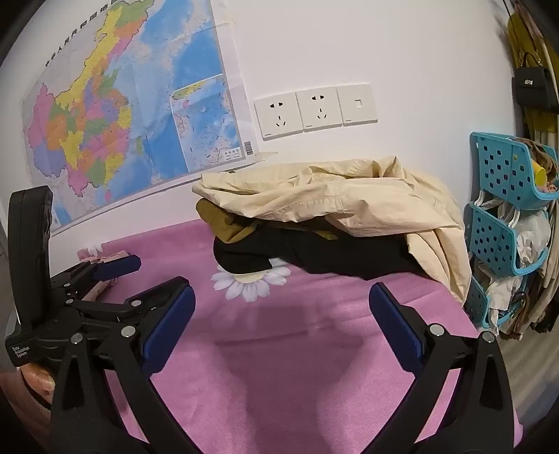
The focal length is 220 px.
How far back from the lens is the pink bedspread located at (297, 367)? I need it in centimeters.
That's 18.0 cm.

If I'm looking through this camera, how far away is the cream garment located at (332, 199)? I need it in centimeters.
23.7 cm or so.

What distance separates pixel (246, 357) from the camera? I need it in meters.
Close to 0.199 m.

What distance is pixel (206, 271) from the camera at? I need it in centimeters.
Somewhere near 35.5 cm.

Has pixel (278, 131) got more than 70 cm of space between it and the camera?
no

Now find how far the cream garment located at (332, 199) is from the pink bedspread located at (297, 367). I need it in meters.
Somewhere around 0.183 m.

